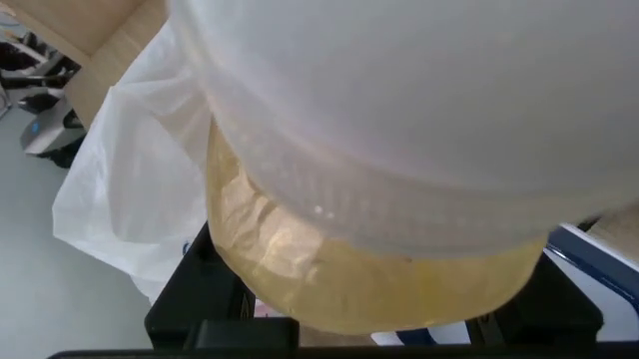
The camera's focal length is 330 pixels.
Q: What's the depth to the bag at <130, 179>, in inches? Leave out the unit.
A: 9.2
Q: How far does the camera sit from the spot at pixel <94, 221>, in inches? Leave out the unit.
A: 8.7
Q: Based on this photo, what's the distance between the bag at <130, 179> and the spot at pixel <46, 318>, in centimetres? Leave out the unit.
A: 160.0
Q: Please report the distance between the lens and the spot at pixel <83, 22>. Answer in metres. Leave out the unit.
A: 0.508
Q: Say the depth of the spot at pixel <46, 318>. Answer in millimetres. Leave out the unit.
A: 1345
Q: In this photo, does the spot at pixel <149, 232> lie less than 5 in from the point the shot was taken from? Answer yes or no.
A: no
